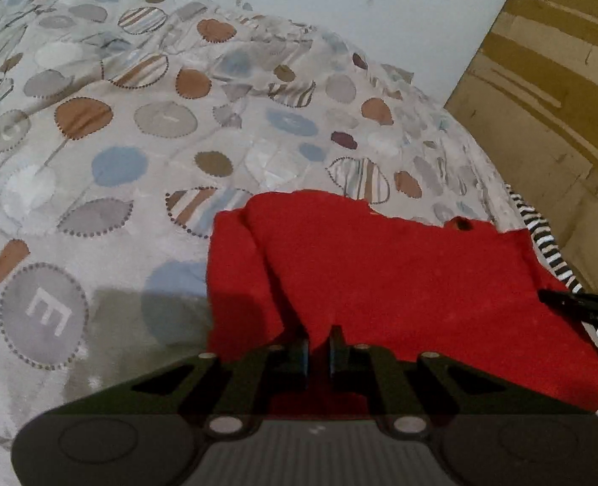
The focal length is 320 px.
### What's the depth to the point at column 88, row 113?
9.4 in

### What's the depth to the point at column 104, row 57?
10.5 in

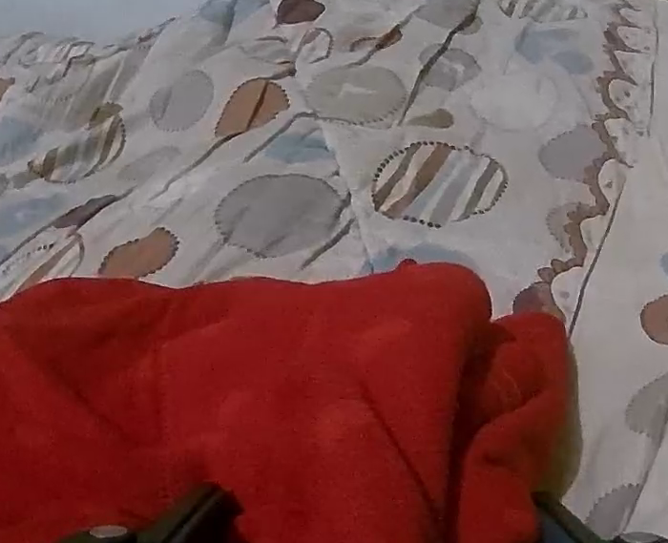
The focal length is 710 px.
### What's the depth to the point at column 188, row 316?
8.2 in

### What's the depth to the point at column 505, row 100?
18.4 in

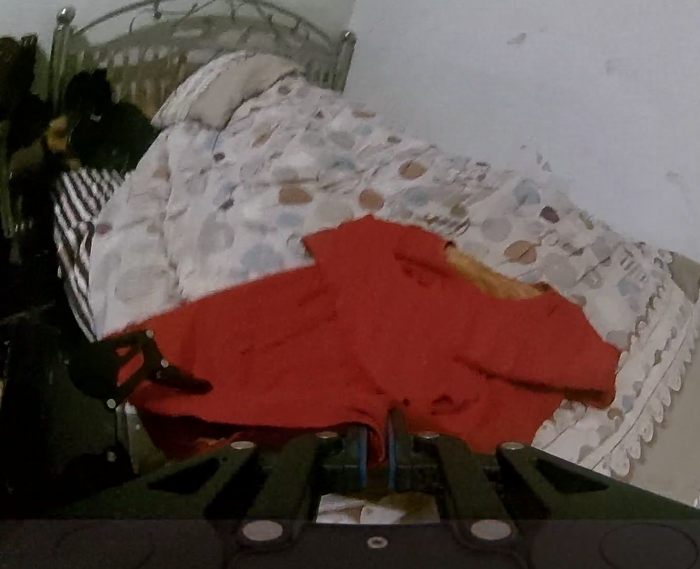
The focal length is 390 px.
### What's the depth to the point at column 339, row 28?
72.0 in

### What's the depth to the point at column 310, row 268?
21.0 in

